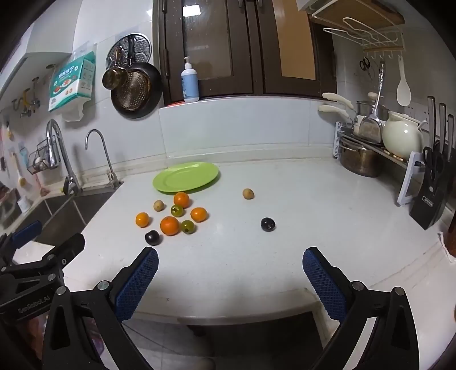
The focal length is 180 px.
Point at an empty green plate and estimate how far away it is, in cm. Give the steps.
Pixel: (185, 177)
Endpoints: (152, 183), (219, 170)
Span in the image = sqrt((219 - 152)^2 + (183 - 170)^2) = 68 px
Physical span: about 22.0 cm
Depth = focal length * physical span / span in the image = 180 * 22.0 / 68 = 58.2 cm
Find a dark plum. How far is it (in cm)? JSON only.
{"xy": [152, 237], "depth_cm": 30.7}
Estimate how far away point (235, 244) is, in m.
0.31
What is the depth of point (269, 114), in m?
0.59
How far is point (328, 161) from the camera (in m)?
0.64
